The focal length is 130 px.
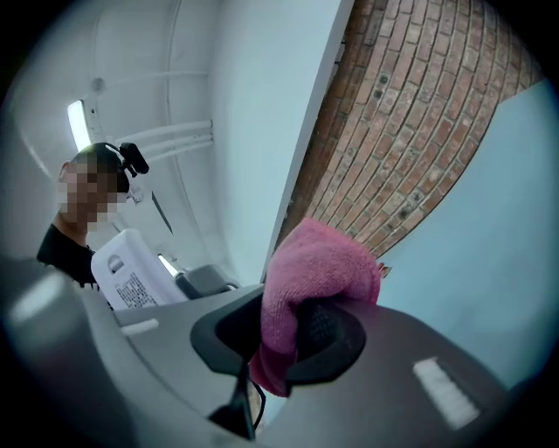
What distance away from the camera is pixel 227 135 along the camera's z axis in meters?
1.118

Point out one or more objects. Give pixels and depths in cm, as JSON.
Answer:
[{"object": "pink cloth", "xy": [318, 270], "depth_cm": 7.5}]

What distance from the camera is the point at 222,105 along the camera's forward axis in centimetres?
101.1

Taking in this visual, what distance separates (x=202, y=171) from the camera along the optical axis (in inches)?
78.44

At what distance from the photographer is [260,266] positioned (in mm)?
1741

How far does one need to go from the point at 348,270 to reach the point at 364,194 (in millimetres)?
630

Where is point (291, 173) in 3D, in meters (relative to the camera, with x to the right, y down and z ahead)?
(0.055, -0.268, 0.742)

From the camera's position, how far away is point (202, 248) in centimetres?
331.2

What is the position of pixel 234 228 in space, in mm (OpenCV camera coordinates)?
(-745, 142, 2004)

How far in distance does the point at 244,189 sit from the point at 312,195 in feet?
2.258

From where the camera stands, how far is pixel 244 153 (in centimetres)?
100.7

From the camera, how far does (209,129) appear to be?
1370 mm

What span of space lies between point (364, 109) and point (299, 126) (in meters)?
0.306

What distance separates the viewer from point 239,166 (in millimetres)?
1144

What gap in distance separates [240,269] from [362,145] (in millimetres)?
3133

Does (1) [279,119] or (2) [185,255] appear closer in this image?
(1) [279,119]

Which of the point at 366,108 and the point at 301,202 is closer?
the point at 366,108

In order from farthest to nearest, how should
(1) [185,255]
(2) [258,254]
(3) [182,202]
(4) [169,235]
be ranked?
1. (1) [185,255]
2. (4) [169,235]
3. (3) [182,202]
4. (2) [258,254]
